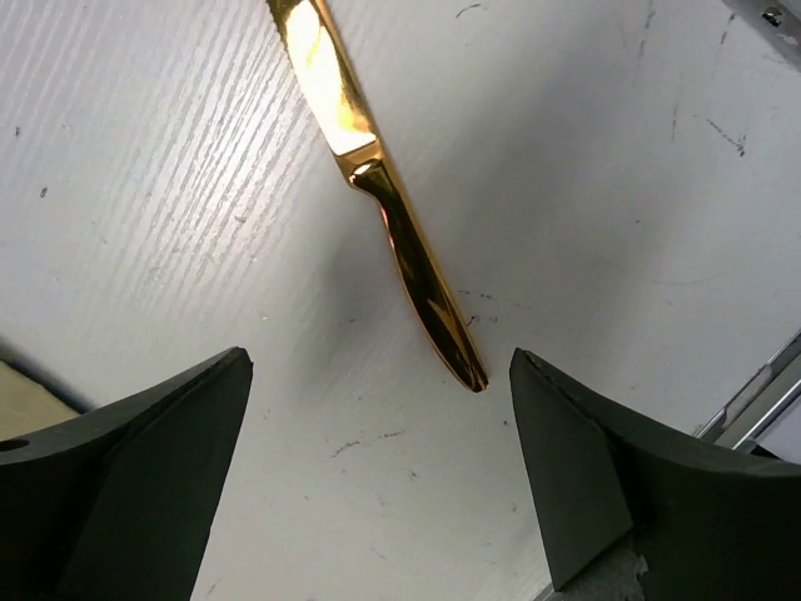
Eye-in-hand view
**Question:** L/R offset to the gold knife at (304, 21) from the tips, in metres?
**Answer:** 0.028 metres to the left

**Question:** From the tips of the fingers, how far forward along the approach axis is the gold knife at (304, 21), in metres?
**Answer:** 0.100 metres

